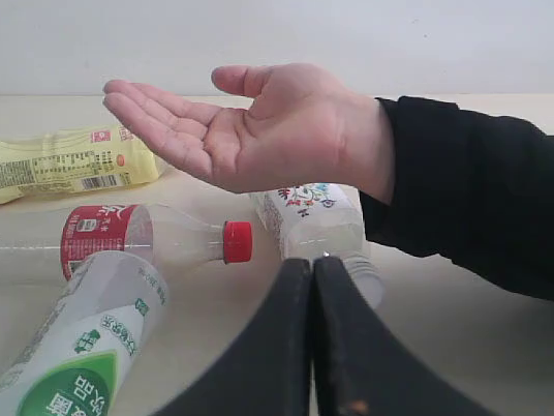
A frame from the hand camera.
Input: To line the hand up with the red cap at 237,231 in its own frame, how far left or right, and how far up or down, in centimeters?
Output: Left by 4.8 cm; down by 10.4 cm.
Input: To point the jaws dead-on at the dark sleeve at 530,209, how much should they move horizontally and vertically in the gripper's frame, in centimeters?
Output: Right by 10.7 cm; down by 3.6 cm.
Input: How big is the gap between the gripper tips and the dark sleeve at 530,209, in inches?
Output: 6.4 in.
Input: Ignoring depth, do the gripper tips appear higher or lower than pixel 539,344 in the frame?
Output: Higher.
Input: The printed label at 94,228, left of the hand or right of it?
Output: Left.
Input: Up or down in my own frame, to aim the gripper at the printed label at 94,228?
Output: Down.
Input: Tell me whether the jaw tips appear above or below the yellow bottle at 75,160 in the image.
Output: Below.
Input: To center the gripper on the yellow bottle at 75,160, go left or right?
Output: Left.
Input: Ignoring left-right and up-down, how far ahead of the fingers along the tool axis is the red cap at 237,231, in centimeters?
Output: 21.9 cm.
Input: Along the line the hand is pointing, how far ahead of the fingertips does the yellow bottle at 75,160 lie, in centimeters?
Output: 34.2 cm.
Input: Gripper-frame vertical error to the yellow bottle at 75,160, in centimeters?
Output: Down by 9.8 cm.
